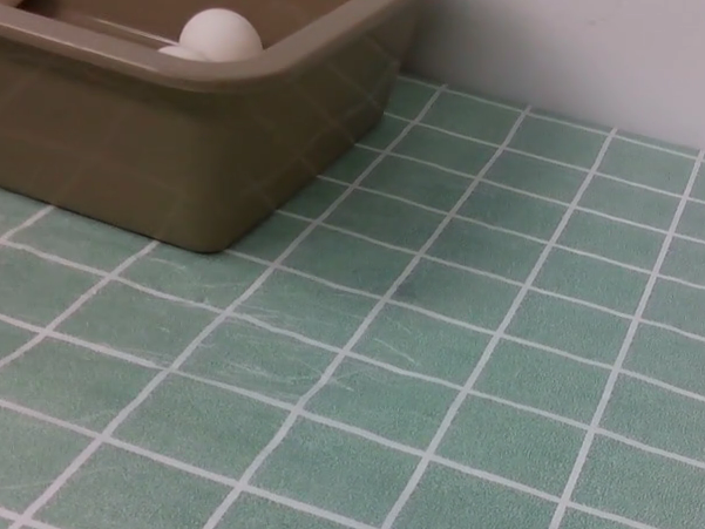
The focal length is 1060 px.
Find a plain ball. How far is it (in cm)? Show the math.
Pixel: (219, 35)
Endpoints: (181, 35), (257, 35)
Size in the image = 257 - 181 = 76 px
Physical size: about 3.6 cm
Distance = focal length * physical size / size in the image = 1060 * 3.6 / 76 = 50.2 cm
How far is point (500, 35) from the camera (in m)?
0.571
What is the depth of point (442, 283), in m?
0.439
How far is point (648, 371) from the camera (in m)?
0.411
